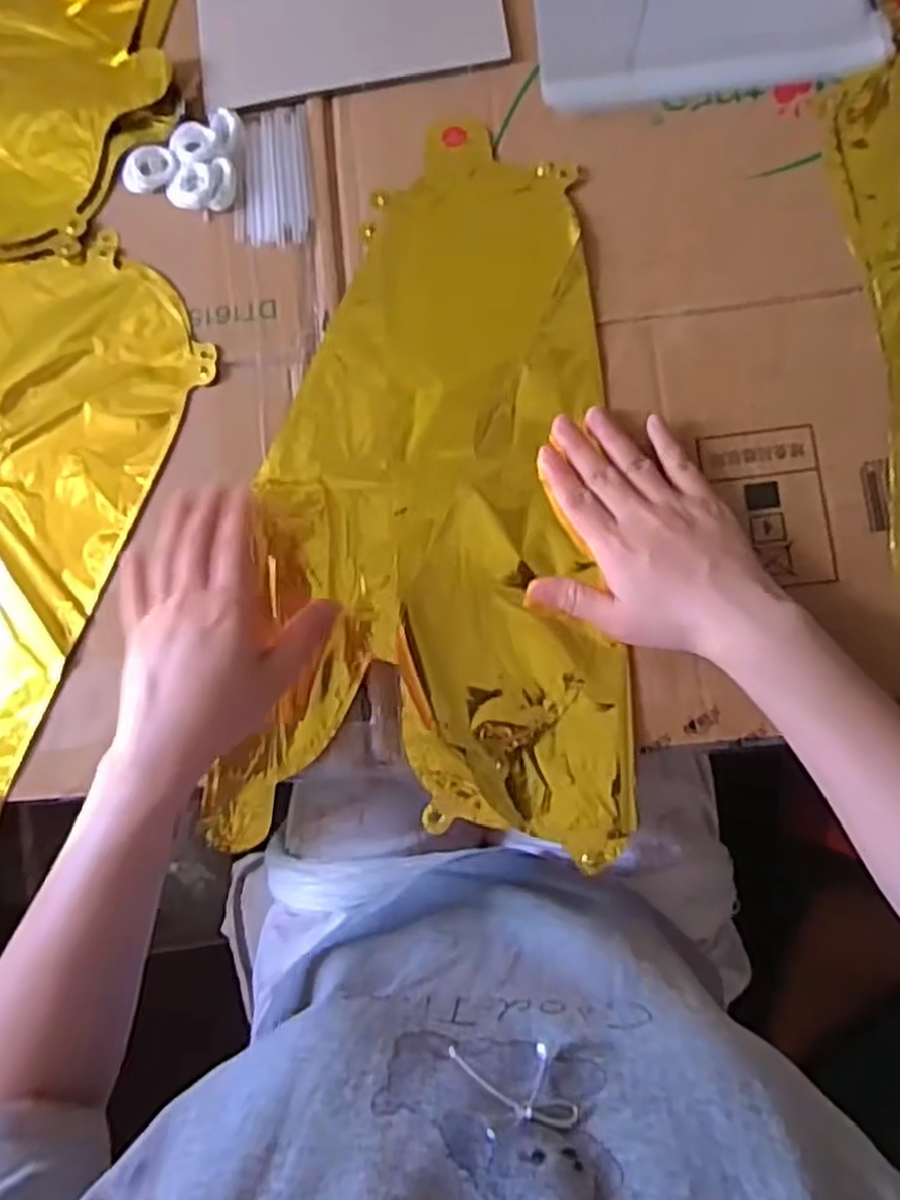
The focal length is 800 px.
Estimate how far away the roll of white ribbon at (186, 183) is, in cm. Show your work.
Opposite edges: (193, 161), (193, 211)
True size ≈ 3.1 cm
Size in pixels = 211 - 161 = 50 px
Distance = focal length * true size / size in pixels = 800 * 3.1 / 50 = 49.6 cm
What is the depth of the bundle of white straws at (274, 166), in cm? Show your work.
Opposite edges: (277, 107), (277, 246)
True size ≈ 8.7 cm
Size in pixels = 246 - 107 = 139 px
Distance = focal length * true size / size in pixels = 800 * 8.7 / 139 = 50.1 cm
